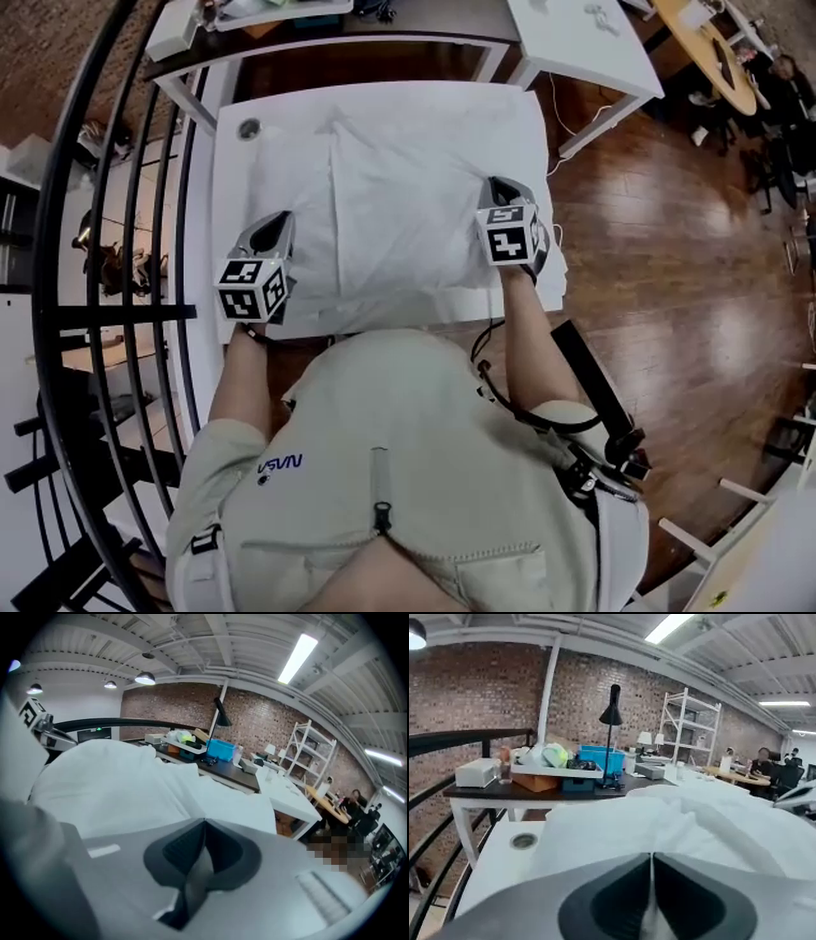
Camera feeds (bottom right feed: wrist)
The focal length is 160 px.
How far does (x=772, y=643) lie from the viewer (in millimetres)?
1306

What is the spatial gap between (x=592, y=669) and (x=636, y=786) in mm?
2552

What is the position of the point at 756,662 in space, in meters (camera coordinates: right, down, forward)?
(2.699, -2.305, 1.981)

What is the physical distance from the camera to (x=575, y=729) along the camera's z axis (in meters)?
2.723

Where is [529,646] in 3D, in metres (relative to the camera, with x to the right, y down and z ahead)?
(-1.452, -2.090, 2.178)

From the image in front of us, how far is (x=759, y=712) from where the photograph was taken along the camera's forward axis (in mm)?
3493

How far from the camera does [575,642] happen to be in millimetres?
2306

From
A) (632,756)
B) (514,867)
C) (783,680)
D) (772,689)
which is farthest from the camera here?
(772,689)

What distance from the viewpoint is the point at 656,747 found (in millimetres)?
3074

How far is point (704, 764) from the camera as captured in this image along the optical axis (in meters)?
3.614

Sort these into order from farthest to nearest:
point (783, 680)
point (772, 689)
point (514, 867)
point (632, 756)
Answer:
point (772, 689)
point (783, 680)
point (632, 756)
point (514, 867)

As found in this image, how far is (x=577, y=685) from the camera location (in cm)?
254.2

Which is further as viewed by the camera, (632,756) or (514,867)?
(632,756)

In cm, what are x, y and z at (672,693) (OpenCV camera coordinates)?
(118.1, -175.3, 294.6)

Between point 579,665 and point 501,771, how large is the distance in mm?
2486

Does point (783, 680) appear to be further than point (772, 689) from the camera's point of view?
No

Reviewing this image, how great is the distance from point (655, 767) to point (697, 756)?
2939mm

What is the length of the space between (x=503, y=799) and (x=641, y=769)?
0.841m

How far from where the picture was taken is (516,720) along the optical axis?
8.064ft

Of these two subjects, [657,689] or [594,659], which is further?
[657,689]

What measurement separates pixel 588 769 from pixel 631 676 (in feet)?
8.853

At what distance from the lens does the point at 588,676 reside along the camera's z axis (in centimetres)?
254.3

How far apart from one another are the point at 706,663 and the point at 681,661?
96.7 cm
